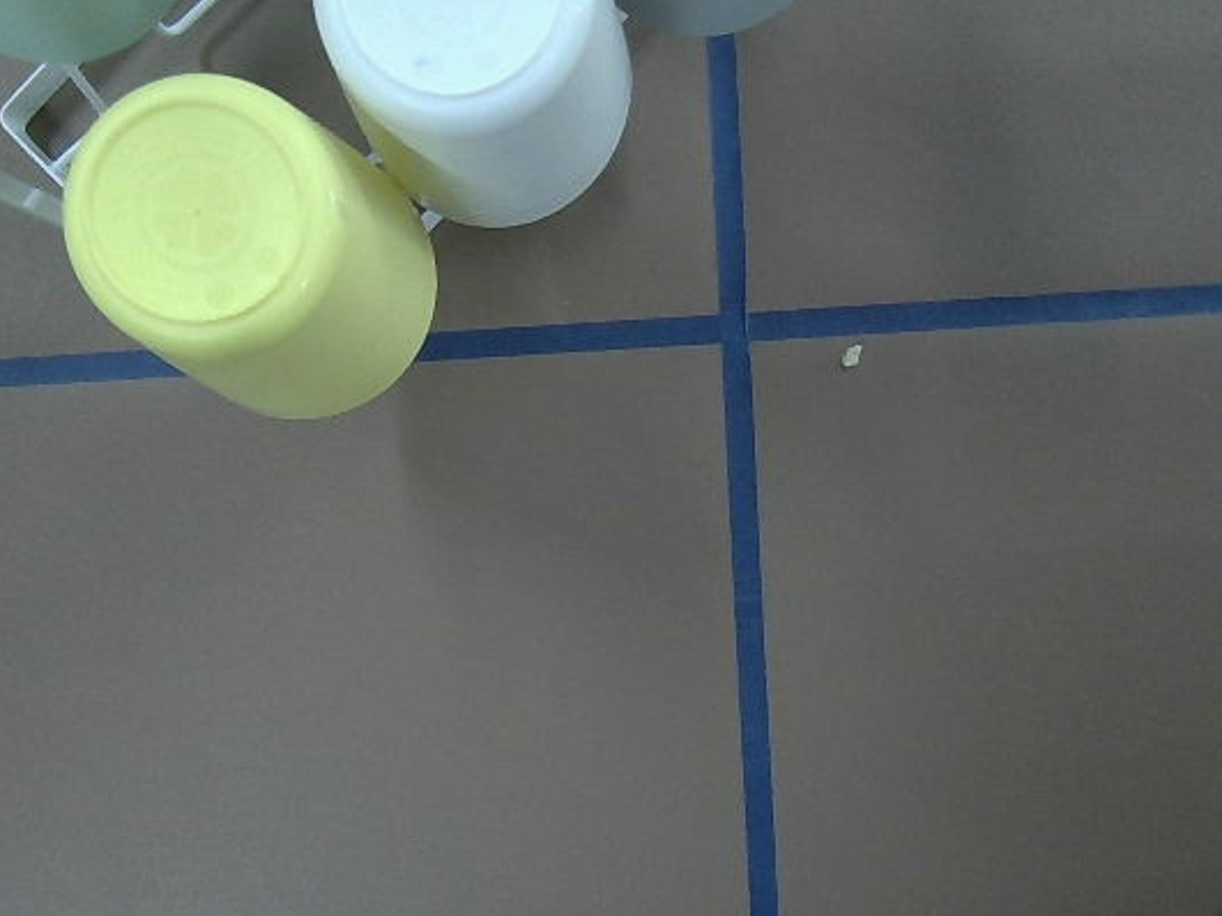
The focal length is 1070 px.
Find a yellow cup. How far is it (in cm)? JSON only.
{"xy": [238, 240], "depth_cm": 21.4}
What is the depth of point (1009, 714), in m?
0.37
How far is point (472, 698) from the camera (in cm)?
37.5
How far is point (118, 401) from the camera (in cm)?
37.5
